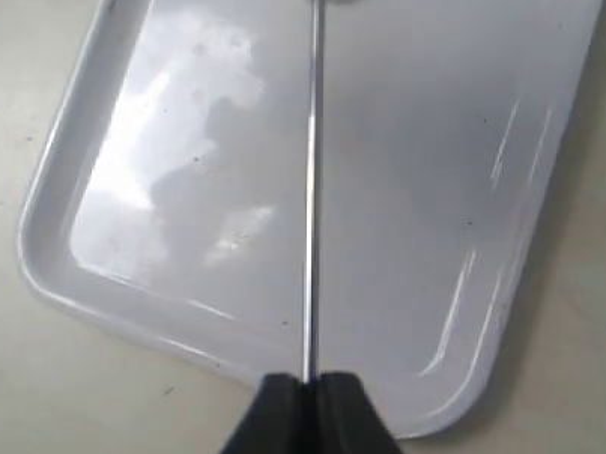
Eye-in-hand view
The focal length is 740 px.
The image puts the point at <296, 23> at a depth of 29 centimeters.
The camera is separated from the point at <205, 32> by 30 centimeters.
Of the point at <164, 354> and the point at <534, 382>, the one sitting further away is the point at <164, 354>.
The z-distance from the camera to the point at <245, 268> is 28 centimeters.
